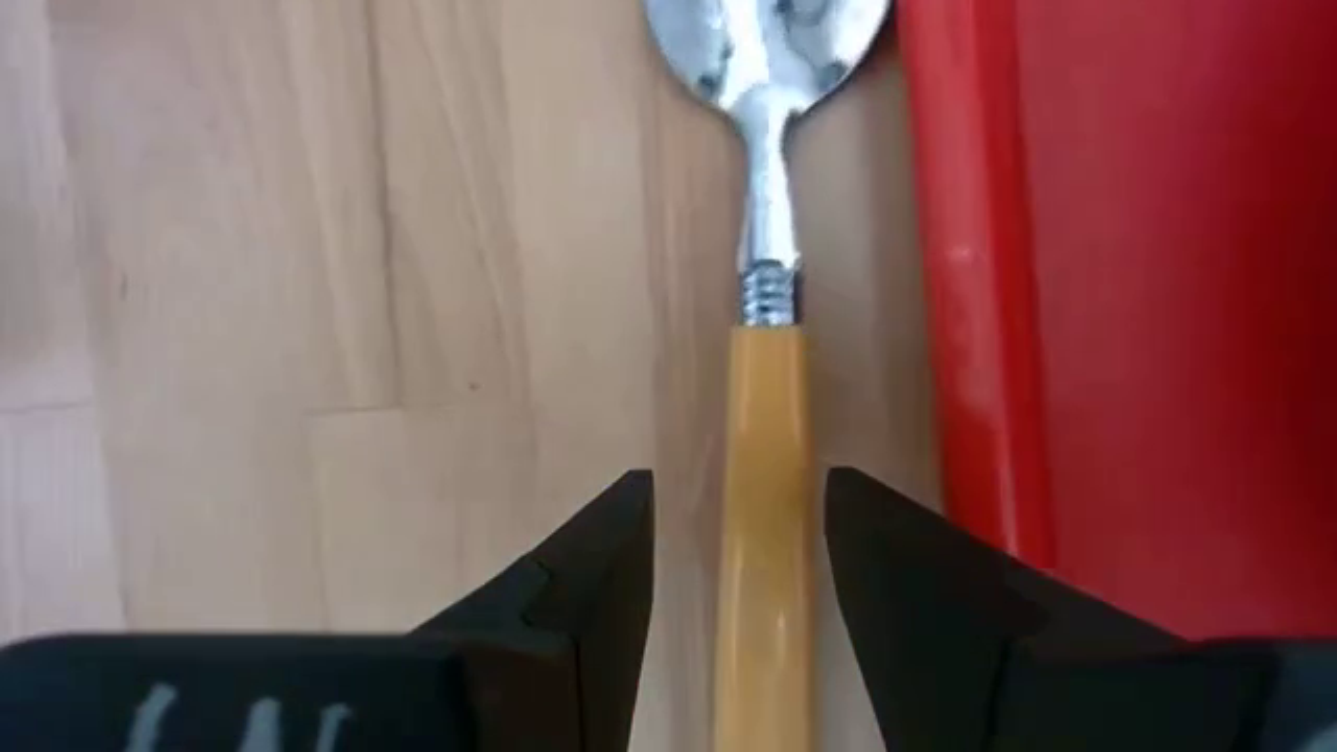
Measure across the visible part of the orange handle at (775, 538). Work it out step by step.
Real span ≈ 1.5 cm
Edges: (723, 538), (813, 538)
Span in the image = 813 - 723 = 90 px
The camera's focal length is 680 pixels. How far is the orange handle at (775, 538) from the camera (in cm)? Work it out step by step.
Distance = focal length × real span / span in the image = 680 × 1.5 / 90 = 11.3 cm
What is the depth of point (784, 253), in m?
0.109
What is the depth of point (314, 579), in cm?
13.1
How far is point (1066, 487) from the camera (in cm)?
10.8
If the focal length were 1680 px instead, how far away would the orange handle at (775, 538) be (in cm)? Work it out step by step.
Distance = focal length × real span / span in the image = 1680 × 1.5 / 90 = 28.0 cm
